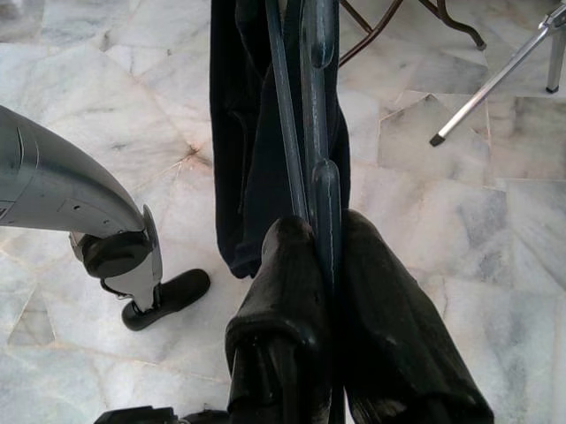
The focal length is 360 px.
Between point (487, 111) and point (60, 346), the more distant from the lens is point (487, 111).
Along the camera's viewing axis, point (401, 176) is 95 centimetres out.
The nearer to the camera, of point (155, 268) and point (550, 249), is point (155, 268).
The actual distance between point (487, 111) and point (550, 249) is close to 44 centimetres.
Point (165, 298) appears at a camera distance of 74 centimetres.
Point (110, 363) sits 73 centimetres from the camera.
